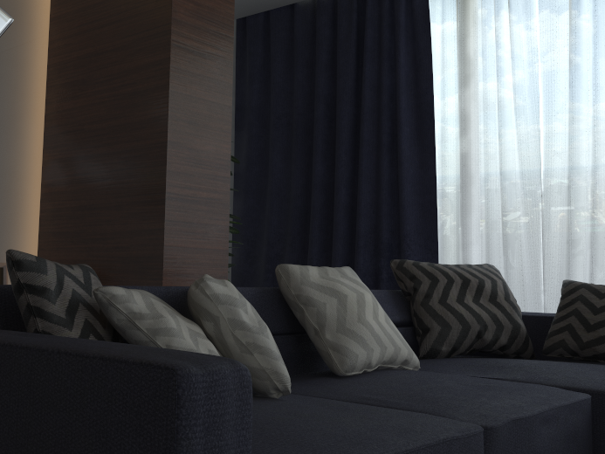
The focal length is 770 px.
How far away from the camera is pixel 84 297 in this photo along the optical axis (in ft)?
6.15

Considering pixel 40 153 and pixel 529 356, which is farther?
pixel 40 153

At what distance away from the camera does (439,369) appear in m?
3.03

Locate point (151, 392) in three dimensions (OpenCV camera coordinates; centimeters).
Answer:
(-24, 27, 124)

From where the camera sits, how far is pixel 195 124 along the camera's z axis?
12.5ft

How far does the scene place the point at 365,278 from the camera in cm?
486

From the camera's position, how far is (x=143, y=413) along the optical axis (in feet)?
4.09

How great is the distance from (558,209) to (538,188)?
0.52 ft

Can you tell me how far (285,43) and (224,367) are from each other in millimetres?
4371

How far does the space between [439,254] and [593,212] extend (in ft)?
2.98

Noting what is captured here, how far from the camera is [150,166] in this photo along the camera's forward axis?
3.73 m

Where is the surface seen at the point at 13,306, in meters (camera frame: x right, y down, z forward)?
(-0.73, 0.20, 1.92)

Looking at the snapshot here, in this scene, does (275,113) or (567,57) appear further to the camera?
(275,113)

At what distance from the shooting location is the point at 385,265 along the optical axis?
4.79m

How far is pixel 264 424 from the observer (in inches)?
65.8

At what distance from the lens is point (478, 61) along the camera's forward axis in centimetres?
463

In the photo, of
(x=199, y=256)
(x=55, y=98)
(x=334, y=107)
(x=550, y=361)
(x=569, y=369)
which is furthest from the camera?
(x=334, y=107)

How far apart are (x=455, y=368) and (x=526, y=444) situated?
915mm

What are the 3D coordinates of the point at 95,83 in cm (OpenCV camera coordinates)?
(-111, -77, 404)

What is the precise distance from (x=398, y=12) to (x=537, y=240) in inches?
64.6

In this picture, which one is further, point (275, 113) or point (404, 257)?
point (275, 113)

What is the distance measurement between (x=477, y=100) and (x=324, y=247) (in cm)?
134

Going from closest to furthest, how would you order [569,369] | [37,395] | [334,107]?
[37,395] → [569,369] → [334,107]
